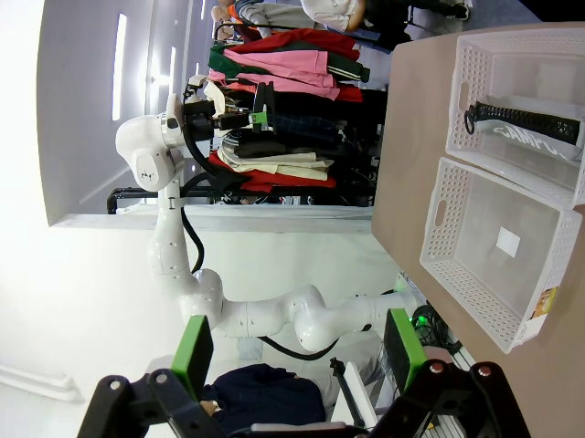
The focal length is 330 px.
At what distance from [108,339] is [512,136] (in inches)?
98.12

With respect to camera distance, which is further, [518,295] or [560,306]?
[518,295]

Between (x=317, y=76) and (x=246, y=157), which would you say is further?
(x=246, y=157)

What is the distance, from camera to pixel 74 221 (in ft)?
6.21

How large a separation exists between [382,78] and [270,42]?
1.09 metres

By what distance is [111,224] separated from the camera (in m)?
1.87

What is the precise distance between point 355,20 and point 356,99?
54.7 cm

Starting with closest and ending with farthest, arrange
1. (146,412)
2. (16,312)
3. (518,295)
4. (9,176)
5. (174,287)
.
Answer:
(146,412) → (518,295) → (174,287) → (9,176) → (16,312)

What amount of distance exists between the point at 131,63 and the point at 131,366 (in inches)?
118.44

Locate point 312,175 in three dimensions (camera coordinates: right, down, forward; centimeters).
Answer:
(11.0, -29.5, 201.6)

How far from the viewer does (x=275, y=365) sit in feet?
6.90

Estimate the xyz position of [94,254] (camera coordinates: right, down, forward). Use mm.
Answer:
(-1245, 189, 1816)

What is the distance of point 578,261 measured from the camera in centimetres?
32.1

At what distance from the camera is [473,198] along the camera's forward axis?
1.819 ft

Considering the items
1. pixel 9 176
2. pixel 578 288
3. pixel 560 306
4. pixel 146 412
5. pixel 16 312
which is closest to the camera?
pixel 146 412

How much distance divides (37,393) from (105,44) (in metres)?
3.27

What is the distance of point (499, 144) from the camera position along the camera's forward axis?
47.8 cm

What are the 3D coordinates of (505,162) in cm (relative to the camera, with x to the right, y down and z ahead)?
(34.0, -9.8, 45.3)

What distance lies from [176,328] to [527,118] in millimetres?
2168

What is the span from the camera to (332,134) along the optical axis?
6.322 feet

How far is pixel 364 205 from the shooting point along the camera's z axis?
8.938 ft

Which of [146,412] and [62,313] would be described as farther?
[62,313]

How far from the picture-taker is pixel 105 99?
8.316ft
